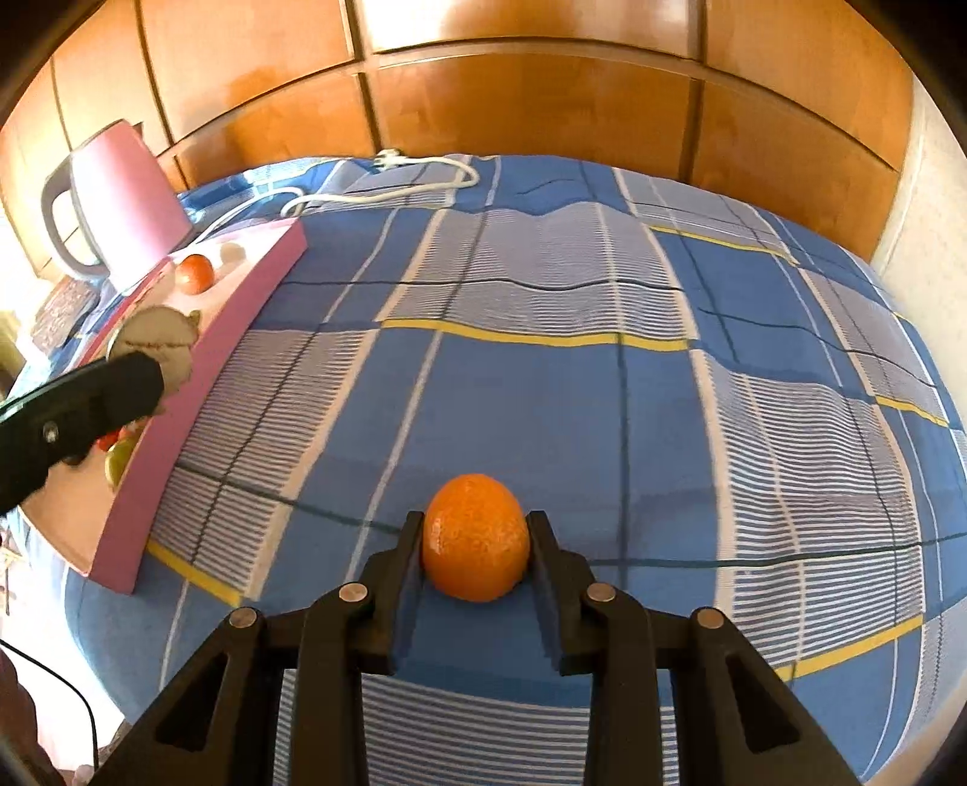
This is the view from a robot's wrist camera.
The blue checked cloth at (x=723, y=416) lies, in relation to the orange at (x=475, y=528), on the right side of it in the image.
Pushing the orange at (x=475, y=528) to the blue checked cloth at (x=723, y=416) moves it, in depth from the camera, farther
